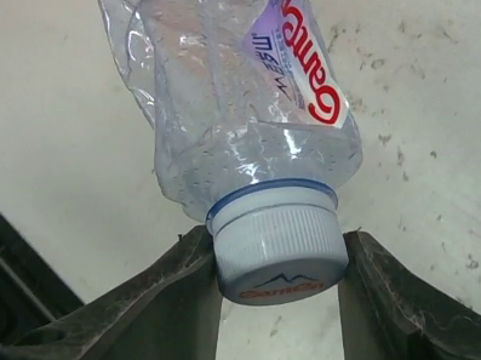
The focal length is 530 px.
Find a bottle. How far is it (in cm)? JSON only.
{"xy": [217, 46], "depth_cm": 14.0}
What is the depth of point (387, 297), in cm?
9.2
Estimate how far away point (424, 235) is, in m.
0.317
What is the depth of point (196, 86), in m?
0.138
